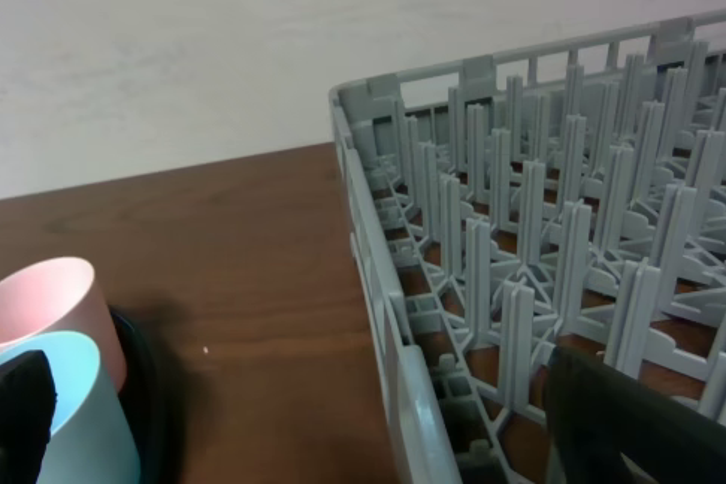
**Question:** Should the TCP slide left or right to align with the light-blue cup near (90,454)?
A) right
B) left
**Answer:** B

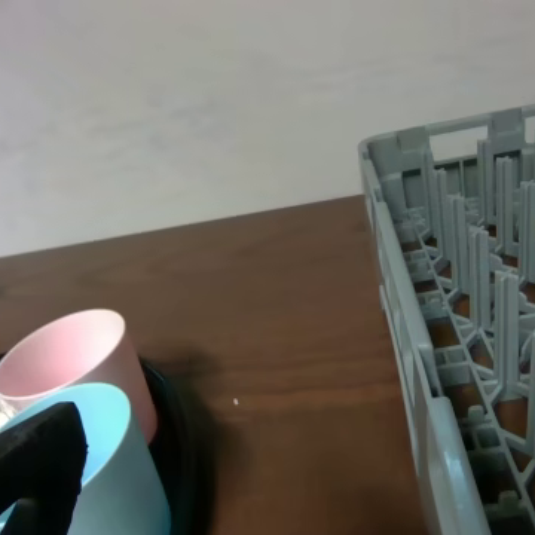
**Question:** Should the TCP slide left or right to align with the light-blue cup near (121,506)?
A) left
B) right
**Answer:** A

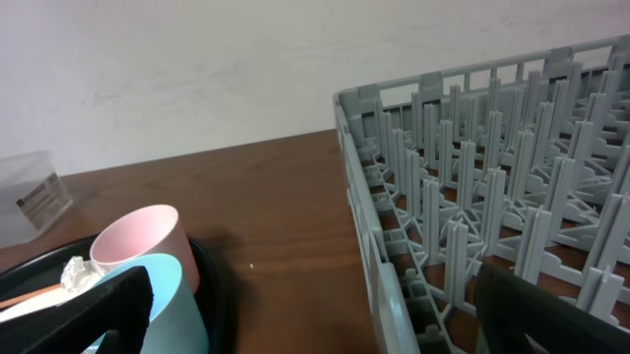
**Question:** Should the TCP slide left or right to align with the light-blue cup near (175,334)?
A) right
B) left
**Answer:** B

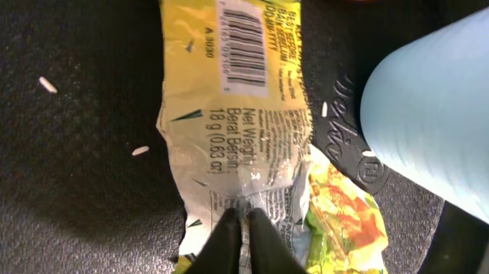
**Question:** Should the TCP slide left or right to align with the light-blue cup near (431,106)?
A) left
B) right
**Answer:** B

